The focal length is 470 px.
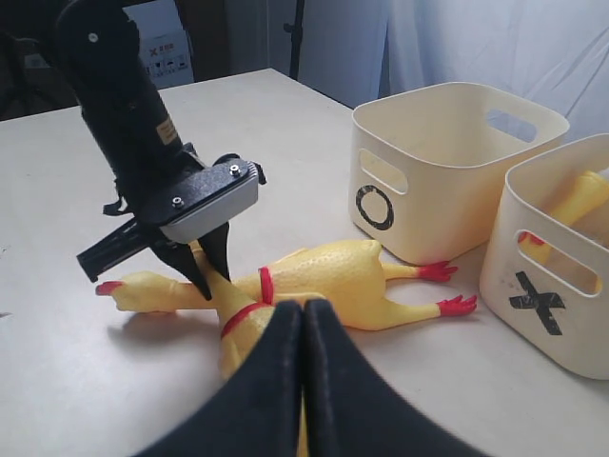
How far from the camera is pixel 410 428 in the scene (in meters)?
0.064

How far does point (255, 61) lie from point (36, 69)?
0.816 m

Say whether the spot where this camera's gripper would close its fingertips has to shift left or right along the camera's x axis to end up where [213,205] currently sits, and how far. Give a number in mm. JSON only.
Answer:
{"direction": "left", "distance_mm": 58}

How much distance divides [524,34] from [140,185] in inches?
27.61

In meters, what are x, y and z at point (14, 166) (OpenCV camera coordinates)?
(-0.432, -0.064, 0.708)

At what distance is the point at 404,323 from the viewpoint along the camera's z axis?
47.5 centimetres

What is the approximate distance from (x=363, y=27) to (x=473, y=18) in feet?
1.725

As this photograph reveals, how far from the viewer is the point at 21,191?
652mm

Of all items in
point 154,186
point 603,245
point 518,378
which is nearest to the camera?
point 154,186

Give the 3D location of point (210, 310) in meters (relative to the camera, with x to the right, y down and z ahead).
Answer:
(-0.095, 0.105, 0.484)

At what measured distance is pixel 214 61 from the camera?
2074 mm

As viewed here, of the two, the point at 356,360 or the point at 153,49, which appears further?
the point at 153,49

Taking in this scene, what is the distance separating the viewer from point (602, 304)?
1.245ft

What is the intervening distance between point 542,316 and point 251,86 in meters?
0.767

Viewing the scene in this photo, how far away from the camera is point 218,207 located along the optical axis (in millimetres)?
310

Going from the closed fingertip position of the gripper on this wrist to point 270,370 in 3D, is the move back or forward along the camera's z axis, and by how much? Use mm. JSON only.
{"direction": "back", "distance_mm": 37}

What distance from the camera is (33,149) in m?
0.752

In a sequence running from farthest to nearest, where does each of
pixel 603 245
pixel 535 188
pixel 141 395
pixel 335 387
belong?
pixel 603 245 → pixel 535 188 → pixel 141 395 → pixel 335 387

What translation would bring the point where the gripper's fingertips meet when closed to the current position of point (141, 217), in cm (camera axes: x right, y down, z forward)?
(-11.2, -2.6, 20.8)

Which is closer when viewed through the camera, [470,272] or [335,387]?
[335,387]

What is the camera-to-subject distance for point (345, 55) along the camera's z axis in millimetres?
1447

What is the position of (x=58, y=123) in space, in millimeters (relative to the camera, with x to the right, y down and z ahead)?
(-431, -151, 834)

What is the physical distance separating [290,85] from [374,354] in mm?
724

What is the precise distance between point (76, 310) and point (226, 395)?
1.522 ft

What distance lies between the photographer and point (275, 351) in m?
0.089

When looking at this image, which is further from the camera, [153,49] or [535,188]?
[153,49]

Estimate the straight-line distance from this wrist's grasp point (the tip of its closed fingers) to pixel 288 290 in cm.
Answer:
32.7
